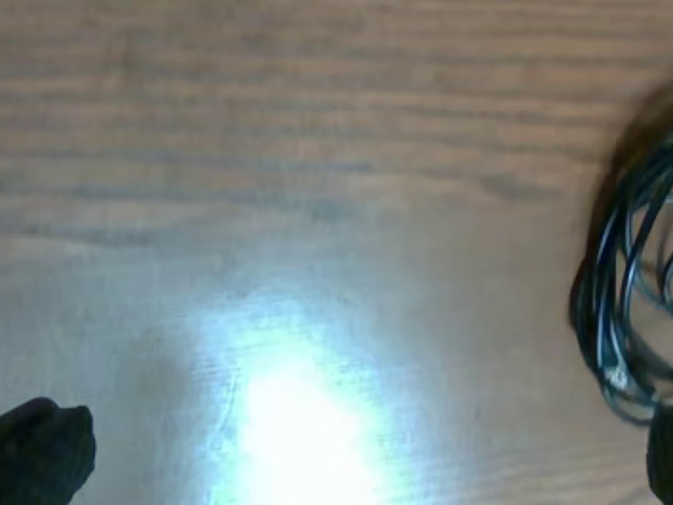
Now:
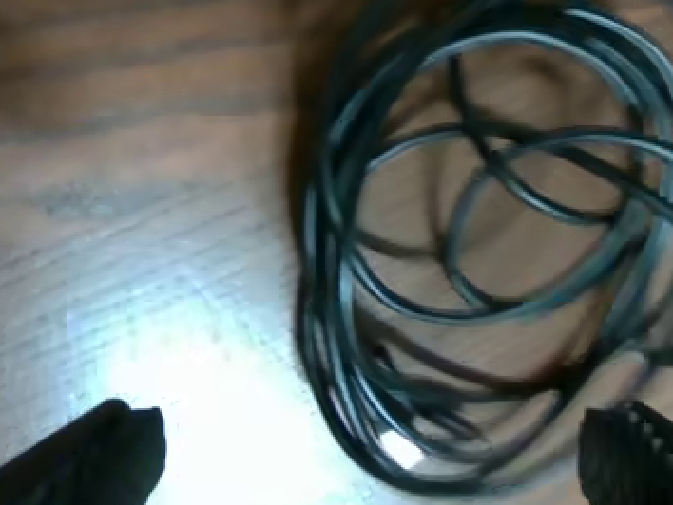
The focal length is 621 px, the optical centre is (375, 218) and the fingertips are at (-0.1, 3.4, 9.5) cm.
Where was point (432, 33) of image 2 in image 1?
out of view
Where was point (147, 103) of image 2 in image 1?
[546, 145]
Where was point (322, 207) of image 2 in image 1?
[620, 219]
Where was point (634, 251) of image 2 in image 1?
out of view
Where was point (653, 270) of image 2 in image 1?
out of view
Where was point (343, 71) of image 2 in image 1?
[648, 152]
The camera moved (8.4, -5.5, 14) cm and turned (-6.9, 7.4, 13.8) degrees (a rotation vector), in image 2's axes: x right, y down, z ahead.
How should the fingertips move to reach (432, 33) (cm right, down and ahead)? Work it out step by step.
Match in image 1: out of view, so can't triangulate
Estimated depth ≈ 16.0 cm
Right of the camera = (x - centre x) · depth / focal length = (432 - 375) · 16.0 / 621 = 1.5 cm
Down from the camera = (y - centre y) · depth / focal length = (33 - 218) · 16.0 / 621 = -4.8 cm
From the fingertips = (right, down, depth) - fingertips = (1.5, -4.8, 16.0) - (-0.1, 3.4, 9.5) = (1.6, -8.2, 6.5) cm
Would closing now pinch that exact spot? no
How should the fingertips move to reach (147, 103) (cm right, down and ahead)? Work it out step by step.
Match in image 1: (546, 145)
Lens distortion: small
Corrected for the turn = (546, 145) rotated by (6.9, -7.4, -13.8) degrees = (435, 42)
Parallax in x = 435 - 147 = 288 px
Pixels from centre = 435 - 375 = 60 px
Depth = (focal length · move right - pixels from centre · move ahead) / parallax = (621 · 8.4 - 60 · 14) / 288 = (5216.4 - 840) / 288 = 4376.4 / 288 = 15.2 cm
Right of the camera = (x - centre x) · depth / focal length = (147 - 375) · 15.2 / 621 = -5.6 cm
Down from the camera = (y - centre y) · depth / focal length = (103 - 218) · 15.2 / 621 = -2.8 cm
From the fingertips = (right, down, depth) - fingertips = (-5.6, -2.8, 15.2) - (-0.1, 3.4, 9.5) = (-5.5, -6.2, 5.7) cm
Would closing now pinch that exact spot? no
